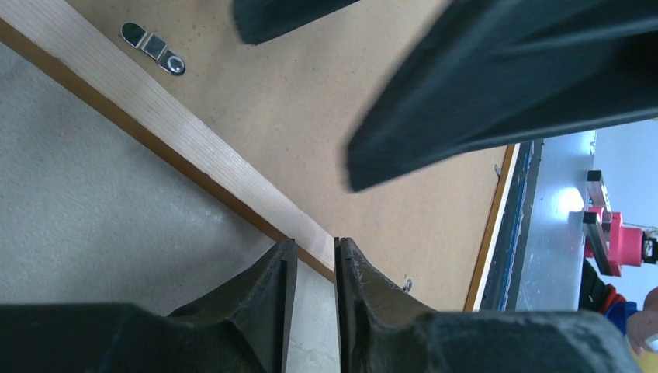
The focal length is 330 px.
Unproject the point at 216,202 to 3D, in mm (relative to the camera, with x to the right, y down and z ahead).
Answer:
(-51, 5, 144)

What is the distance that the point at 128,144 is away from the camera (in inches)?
4.68

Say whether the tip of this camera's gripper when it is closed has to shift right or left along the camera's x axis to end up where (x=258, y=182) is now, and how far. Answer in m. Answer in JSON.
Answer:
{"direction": "left", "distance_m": 0.026}

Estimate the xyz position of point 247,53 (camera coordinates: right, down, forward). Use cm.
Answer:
(-3.9, -6.1, 14.7)

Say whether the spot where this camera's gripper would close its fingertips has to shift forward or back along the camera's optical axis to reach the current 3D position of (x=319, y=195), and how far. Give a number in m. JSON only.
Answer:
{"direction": "forward", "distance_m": 0.037}

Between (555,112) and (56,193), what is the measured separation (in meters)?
0.14

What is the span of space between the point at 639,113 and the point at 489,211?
30.2 cm

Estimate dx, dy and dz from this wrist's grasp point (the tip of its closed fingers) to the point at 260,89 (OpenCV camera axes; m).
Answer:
(-0.026, -0.071, 0.006)

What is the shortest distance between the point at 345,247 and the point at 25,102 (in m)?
0.11

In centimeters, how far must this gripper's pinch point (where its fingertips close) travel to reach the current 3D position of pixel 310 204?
3.7

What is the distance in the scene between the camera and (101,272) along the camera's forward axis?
0.374ft

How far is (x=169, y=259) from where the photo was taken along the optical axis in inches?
5.12

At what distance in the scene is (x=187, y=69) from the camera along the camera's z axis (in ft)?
0.42

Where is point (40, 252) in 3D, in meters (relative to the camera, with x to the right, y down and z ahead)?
(-0.091, 0.020, 0.103)

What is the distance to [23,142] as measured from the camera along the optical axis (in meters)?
0.10

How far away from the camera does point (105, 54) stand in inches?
4.13

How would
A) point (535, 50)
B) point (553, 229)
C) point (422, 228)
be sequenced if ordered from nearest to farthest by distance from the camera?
point (535, 50) → point (422, 228) → point (553, 229)

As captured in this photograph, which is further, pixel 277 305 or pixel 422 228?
pixel 422 228

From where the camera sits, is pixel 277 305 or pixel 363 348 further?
pixel 277 305

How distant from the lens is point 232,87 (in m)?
0.14

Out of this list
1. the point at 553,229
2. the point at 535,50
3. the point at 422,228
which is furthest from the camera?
the point at 553,229

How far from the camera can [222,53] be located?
138mm

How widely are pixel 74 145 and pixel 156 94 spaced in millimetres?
31

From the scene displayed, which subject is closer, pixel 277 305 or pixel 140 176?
pixel 277 305

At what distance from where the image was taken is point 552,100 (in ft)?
0.24

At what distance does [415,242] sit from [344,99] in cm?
12.5

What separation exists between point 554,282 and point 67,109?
0.70m
